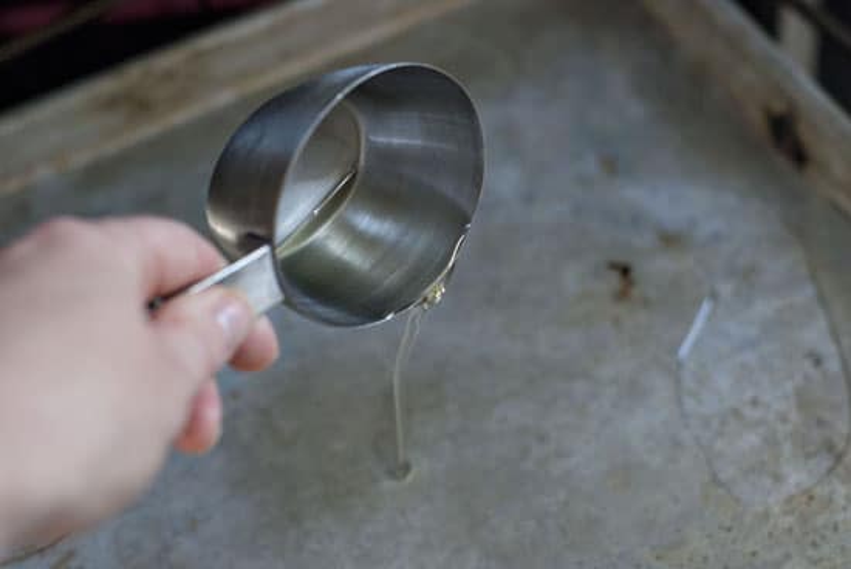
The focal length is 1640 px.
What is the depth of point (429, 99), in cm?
45.8
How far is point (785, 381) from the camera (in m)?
0.515
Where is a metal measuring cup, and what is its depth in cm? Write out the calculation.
Position in the image: (347, 194)
Edges: (189, 289), (471, 101)
Size in pixels = √((471 − 189)² + (289 − 101)²) = 339 px
Real size ≈ 9.5 cm
Distance = focal length × real size ÷ size in pixels = 1640 × 9.5 ÷ 339 = 46.0 cm
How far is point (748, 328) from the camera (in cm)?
53.2
